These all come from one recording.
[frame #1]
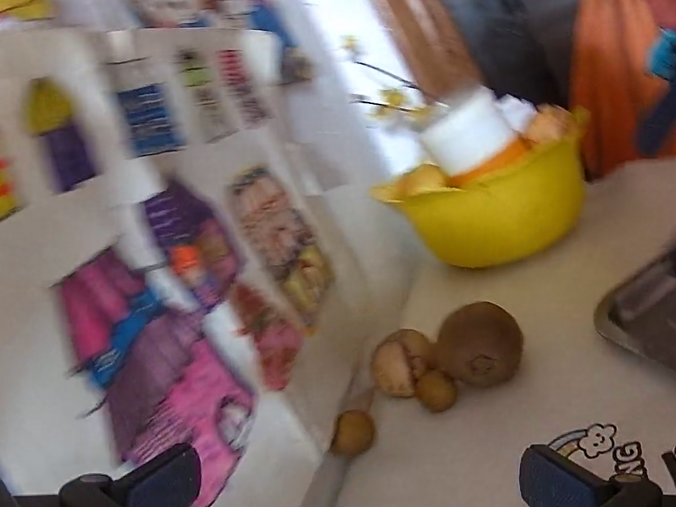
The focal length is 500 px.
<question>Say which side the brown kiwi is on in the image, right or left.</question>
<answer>right</answer>
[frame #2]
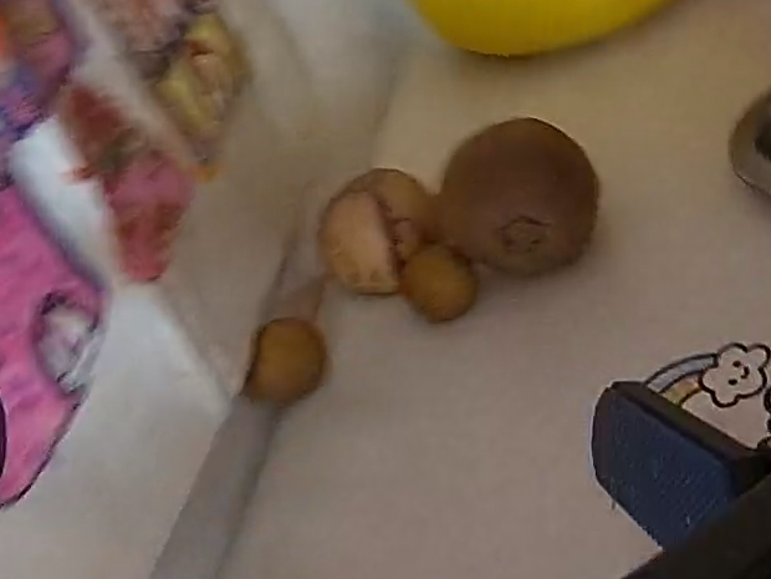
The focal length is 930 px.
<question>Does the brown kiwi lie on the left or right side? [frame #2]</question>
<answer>right</answer>
